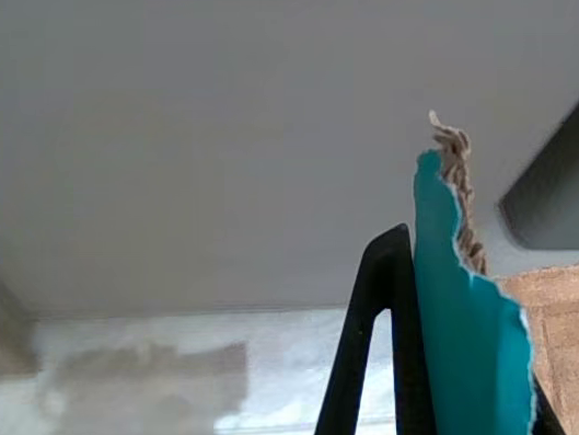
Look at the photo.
For this image, determine the depth of point (x=317, y=258). Round it. Answer in a sentence.

The estimated depth of point (x=317, y=258) from the camera is 24 inches.

Give the 3D distance separating point (x=326, y=333) and point (x=182, y=116). Round it. Answer in a sentence.

The real-world distance between point (x=326, y=333) and point (x=182, y=116) is approximately 16 inches.

Kindly provide the distance between point (x=307, y=359) and point (x=317, y=258). Round it. Answer in a sentence.

Measured point to point, point (x=307, y=359) and point (x=317, y=258) are 7 inches apart.

So which is further, point (x=169, y=276) or point (x=326, y=333)? Answer in a sentence.

Ranking point (x=169, y=276) and point (x=326, y=333) by depth, the farther comes out as point (x=326, y=333).

Which of point (x=325, y=210) and point (x=95, y=295) is at the greater distance from the camera? Answer in a sentence.

Of point (x=325, y=210) and point (x=95, y=295), the one sitting further away is point (x=95, y=295).

How far is point (x=325, y=210) located from point (x=169, y=276)? Round it. Answer in a sentence.

The estimated distance from point (x=169, y=276) to point (x=325, y=210) is 7 inches.

How far from the camera would you say point (x=307, y=359) is? Round it. Answer in a sentence.

From the viewpoint of this photo, point (x=307, y=359) is 29 inches away.

